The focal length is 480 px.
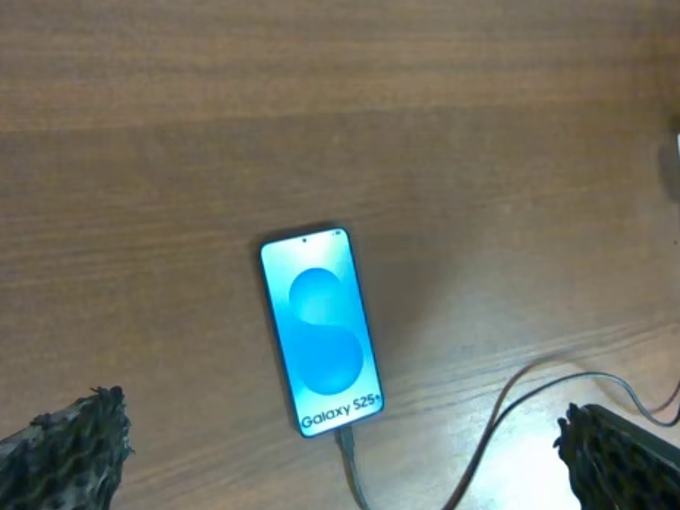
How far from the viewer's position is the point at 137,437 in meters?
0.341

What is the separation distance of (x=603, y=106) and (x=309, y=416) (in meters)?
0.445

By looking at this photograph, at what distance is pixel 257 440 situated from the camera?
0.370 m

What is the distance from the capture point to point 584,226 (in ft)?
1.616

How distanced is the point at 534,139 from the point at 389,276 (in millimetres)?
213

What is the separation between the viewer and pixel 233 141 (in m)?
0.373

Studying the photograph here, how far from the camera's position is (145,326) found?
1.137ft

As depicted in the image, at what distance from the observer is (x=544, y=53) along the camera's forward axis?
1.587 ft

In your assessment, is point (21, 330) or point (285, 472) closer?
point (21, 330)

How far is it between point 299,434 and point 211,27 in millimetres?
327

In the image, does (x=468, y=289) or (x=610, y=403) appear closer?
(x=468, y=289)

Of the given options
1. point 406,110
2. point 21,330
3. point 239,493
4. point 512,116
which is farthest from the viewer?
point 512,116

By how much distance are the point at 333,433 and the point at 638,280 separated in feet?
1.245

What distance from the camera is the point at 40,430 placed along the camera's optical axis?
0.245 ft

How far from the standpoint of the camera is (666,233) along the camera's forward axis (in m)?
0.536

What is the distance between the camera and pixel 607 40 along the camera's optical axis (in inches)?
20.26

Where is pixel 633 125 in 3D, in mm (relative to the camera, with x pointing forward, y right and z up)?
(524, 331, 146)

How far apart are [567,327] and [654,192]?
200mm

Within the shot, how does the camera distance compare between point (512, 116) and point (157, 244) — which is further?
point (512, 116)

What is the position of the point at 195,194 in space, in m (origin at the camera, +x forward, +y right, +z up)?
(0.362, -0.108, 0.046)

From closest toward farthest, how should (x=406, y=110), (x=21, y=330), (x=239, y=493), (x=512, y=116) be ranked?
(x=21, y=330), (x=239, y=493), (x=406, y=110), (x=512, y=116)

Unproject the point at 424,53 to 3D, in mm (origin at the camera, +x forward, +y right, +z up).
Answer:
(434, 78, 185)

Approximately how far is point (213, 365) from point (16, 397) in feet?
0.415
